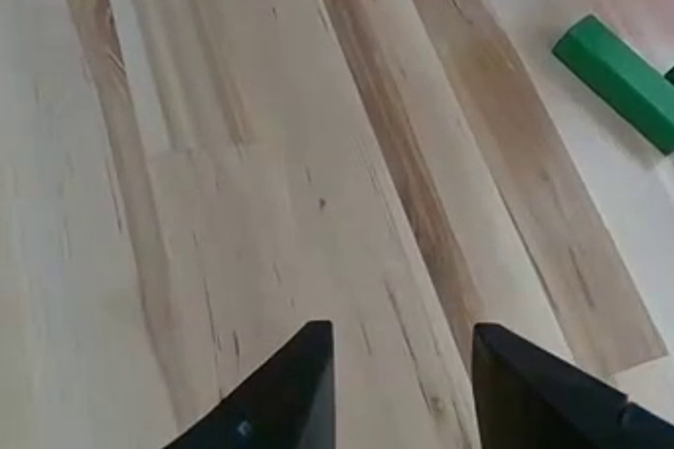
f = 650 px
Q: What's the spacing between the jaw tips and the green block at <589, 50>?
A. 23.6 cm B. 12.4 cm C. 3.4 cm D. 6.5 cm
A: A
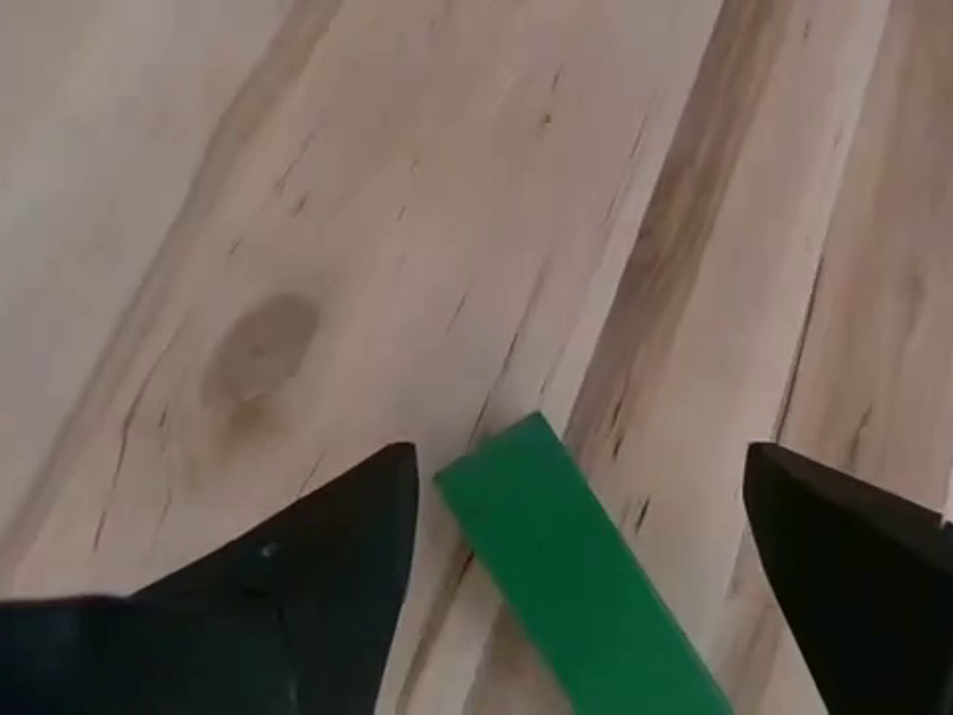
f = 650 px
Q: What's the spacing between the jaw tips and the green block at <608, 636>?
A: 3.2 cm
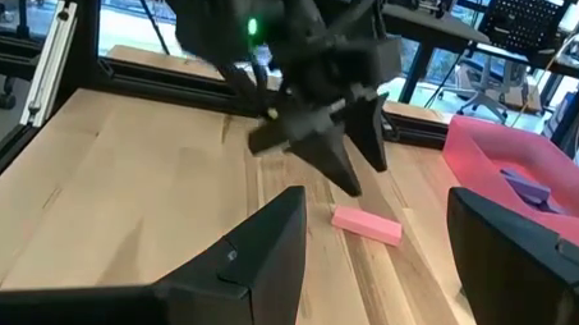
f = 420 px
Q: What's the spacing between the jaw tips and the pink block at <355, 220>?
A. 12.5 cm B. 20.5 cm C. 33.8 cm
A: C
